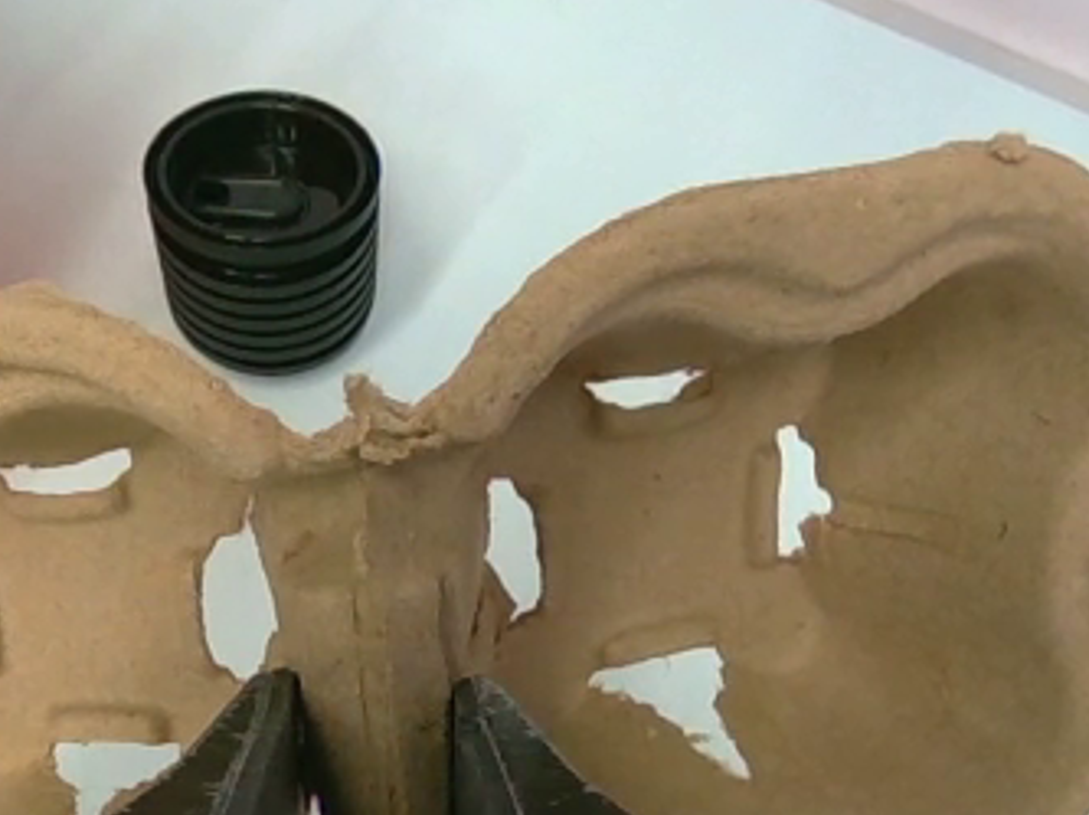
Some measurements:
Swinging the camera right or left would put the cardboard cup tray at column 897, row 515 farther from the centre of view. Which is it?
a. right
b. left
b
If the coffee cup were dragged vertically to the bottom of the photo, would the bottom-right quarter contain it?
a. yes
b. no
b
